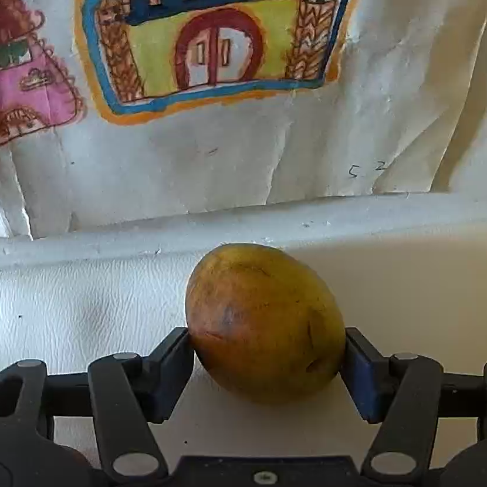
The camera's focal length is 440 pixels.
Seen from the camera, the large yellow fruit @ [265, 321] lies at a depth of 11 cm.
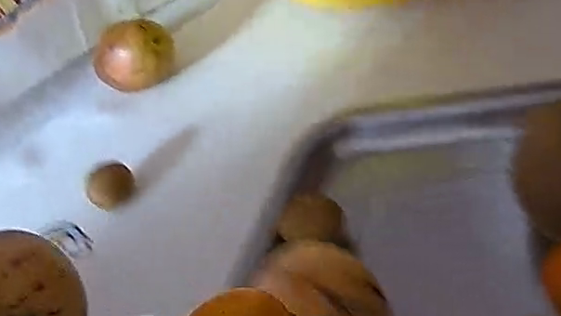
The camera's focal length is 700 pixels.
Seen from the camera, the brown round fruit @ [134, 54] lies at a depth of 45 cm.
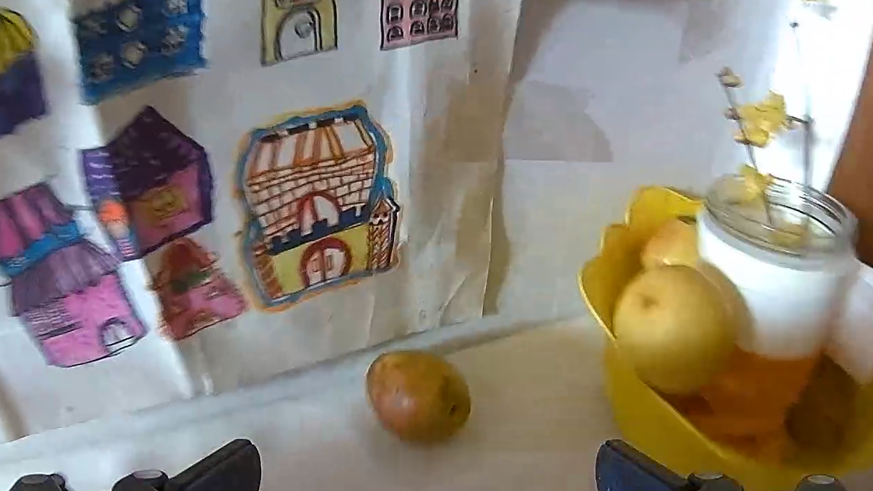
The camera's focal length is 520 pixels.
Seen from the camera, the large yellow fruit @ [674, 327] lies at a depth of 19 cm.
